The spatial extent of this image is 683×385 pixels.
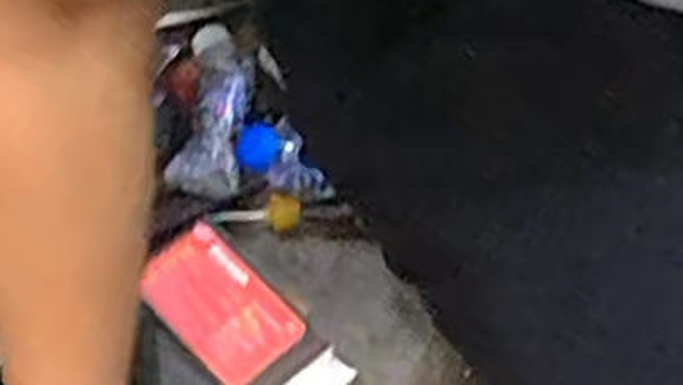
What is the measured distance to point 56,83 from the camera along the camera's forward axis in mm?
399

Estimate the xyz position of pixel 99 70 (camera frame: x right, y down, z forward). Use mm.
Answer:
(-87, -44, 406)

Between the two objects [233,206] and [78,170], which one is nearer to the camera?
[78,170]

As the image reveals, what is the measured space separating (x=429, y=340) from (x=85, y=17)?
1.564 ft

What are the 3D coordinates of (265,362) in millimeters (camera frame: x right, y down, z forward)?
(-55, 122, 796)

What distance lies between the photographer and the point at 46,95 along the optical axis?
400 millimetres

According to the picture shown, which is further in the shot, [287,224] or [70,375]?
[287,224]

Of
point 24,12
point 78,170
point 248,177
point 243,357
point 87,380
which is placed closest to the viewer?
point 24,12

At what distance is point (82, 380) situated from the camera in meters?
0.466

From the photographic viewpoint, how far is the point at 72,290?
1.456 ft

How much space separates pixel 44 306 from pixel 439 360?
1.365ft

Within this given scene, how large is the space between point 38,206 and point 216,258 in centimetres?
41.4

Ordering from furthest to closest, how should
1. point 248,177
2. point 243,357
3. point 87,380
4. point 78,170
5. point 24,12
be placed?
point 248,177 > point 243,357 > point 87,380 > point 78,170 > point 24,12

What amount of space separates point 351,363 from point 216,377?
97 mm

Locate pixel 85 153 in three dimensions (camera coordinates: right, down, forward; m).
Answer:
(-0.096, -0.014, 0.421)

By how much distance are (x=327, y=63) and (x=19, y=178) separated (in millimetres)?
121

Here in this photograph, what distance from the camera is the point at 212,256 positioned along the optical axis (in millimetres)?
830

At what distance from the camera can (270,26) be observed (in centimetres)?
43.5

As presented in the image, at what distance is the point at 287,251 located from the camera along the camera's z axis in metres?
0.858

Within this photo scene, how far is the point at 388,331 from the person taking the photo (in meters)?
0.812

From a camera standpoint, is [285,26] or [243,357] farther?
[243,357]

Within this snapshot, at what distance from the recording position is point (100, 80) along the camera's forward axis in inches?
16.07
